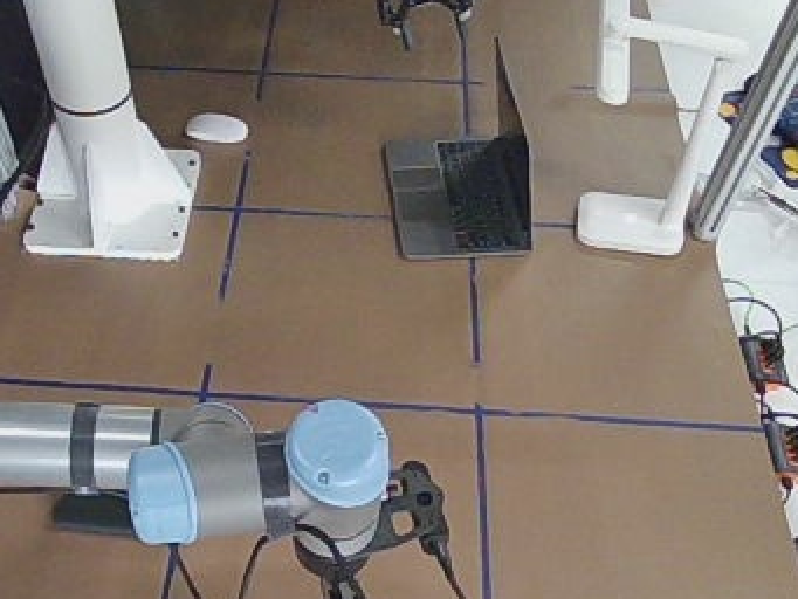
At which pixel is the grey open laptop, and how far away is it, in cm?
(473, 195), 149.9 cm
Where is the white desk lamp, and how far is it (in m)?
(614, 223), 1.438 m
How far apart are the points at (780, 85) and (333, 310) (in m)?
0.698
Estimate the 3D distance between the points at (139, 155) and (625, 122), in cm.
91.4
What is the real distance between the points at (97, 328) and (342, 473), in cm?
83.0
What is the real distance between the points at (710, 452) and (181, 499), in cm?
86.1
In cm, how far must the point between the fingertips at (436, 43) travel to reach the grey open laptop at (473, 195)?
26.6
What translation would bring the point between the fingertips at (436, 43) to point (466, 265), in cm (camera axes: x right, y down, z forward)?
5.9, 33.0, 7.1
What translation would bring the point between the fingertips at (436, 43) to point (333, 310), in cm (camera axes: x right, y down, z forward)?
-15.9, 41.0, 1.5
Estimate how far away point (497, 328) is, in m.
1.330
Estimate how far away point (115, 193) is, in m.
1.388
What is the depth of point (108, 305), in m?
1.355
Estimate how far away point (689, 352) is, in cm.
130.2
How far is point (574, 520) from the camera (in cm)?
114.3
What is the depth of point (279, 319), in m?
1.340
